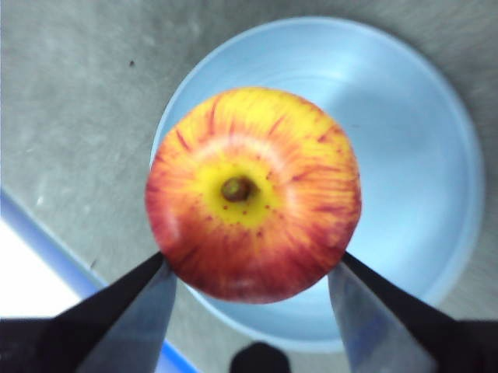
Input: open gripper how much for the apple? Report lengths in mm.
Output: Best guess: 63 mm.
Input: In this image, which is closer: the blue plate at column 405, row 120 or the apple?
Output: That would be the apple.
